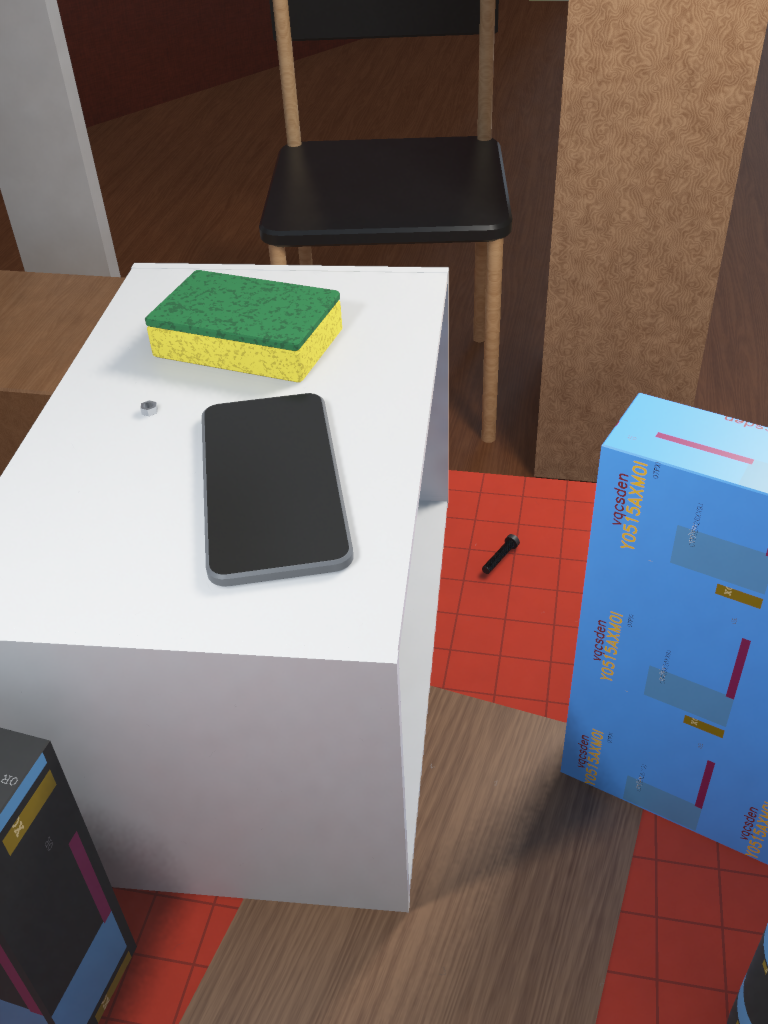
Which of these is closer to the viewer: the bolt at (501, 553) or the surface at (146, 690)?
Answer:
The surface at (146, 690).
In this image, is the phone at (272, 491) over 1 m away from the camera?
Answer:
No.
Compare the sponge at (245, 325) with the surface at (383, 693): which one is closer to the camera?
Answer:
The surface at (383, 693).
